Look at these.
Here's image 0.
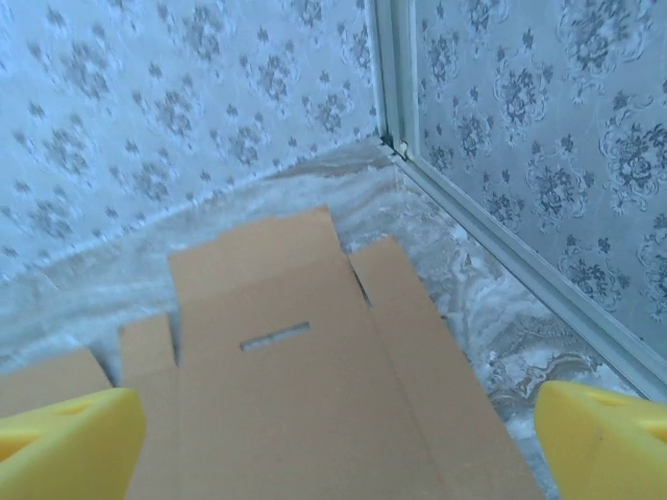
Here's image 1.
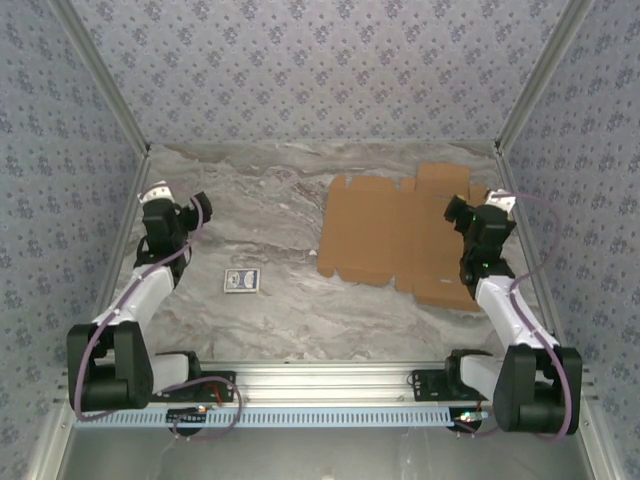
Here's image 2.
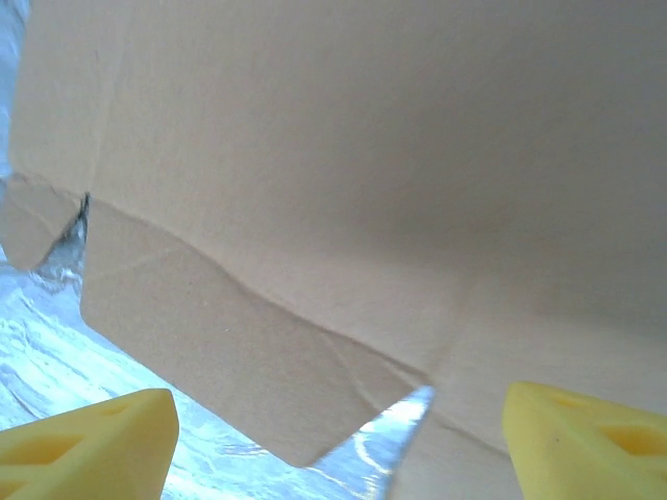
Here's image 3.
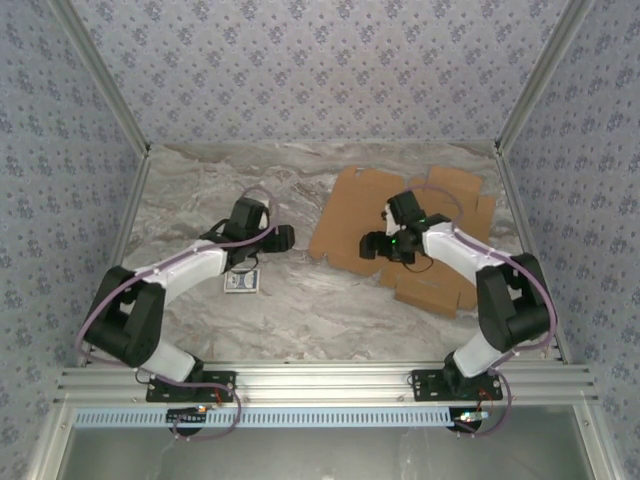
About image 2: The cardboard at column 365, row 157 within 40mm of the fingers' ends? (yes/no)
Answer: No.
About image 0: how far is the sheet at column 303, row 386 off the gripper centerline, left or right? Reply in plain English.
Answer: The lateral offset of the sheet at column 303, row 386 from the gripper fingertips is 24mm left.
